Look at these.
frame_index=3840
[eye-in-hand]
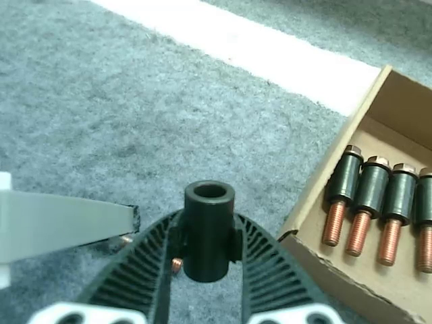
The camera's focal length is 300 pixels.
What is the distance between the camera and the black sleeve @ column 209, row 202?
10.7 cm

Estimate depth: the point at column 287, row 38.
30.0 cm

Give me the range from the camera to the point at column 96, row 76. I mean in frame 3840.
25.1 cm

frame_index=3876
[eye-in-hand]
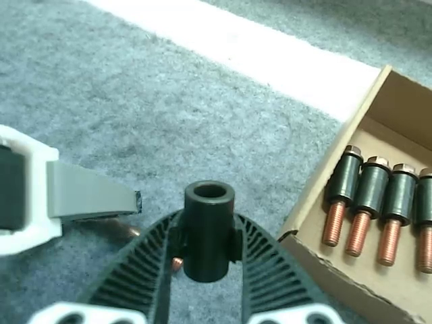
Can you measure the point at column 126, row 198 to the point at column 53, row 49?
17.8 cm

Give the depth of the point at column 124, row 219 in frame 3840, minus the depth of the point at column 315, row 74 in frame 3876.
-13.6 cm

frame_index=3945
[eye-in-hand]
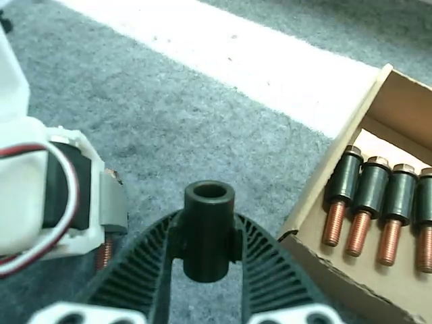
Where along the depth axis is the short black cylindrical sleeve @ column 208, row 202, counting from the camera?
10.4 cm

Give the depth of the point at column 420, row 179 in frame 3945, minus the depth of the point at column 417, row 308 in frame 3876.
3.1 cm

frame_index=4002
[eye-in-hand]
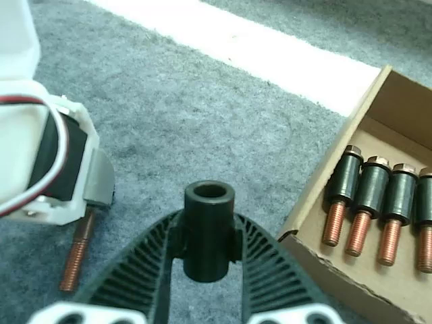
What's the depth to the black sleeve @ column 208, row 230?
10.7 cm

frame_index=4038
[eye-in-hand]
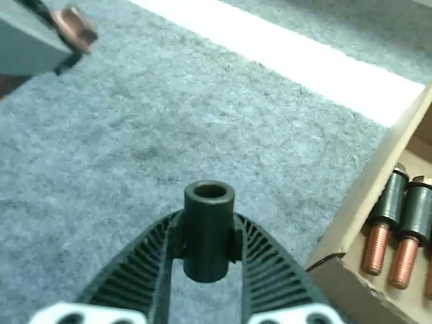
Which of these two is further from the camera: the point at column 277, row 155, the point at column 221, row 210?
The point at column 277, row 155

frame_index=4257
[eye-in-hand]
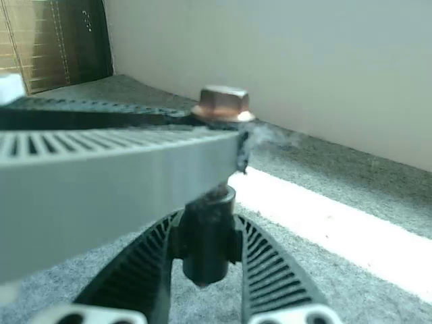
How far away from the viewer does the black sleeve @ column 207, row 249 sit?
11.7 cm

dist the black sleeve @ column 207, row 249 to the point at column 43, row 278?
19.9 cm

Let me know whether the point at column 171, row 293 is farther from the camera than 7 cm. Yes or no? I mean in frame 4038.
Yes

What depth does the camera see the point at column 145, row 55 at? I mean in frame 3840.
26.9 cm

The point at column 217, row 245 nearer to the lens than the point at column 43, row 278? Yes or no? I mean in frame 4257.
Yes

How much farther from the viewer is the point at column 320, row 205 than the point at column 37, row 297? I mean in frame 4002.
4.5 cm

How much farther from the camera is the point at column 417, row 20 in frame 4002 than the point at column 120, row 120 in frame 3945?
10.8 cm

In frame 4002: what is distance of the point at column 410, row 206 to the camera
20.7 cm

